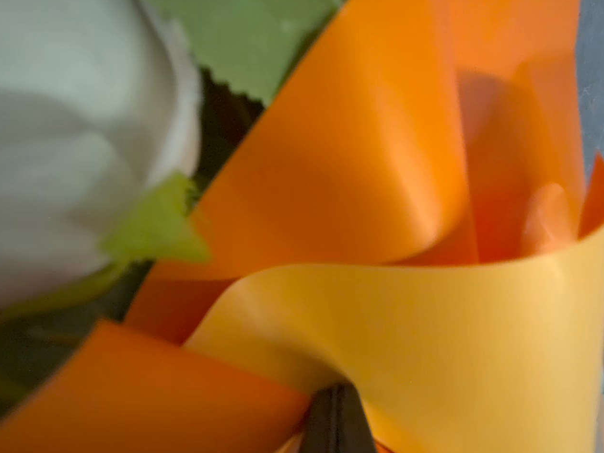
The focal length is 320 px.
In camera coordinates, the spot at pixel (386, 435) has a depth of ten centimetres.
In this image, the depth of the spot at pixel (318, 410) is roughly eight centimetres.
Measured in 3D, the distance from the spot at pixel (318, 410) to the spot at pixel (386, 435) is three centimetres.
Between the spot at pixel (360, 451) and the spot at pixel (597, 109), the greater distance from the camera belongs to the spot at pixel (597, 109).
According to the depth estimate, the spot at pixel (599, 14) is twenty-five centimetres from the camera.
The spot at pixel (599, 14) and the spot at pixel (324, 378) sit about thirty-six centimetres from each other.
